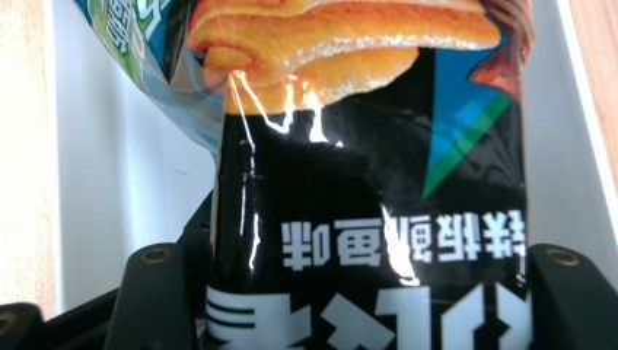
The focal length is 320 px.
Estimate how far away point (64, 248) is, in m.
0.127
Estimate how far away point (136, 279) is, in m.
0.070
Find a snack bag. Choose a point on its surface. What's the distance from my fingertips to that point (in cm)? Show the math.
Where the fingertips would meet: pixel (333, 199), depth ≈ 11.2 cm
Snack bag: pixel (368, 251), depth ≈ 6.0 cm
Forward = object depth - fingertip depth = 6.0 - 11.2 = -5.2 cm
Right of the fingertips ≈ 0.2 cm
Down from the fingertips ≈ 0.6 cm
Straight-line distance = sqrt(forward^2 + right^2 + down^2) = sqrt((-5.2)^2 + 0.2^2 + 0.6^2) = 5.2 cm
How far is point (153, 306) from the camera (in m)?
0.062
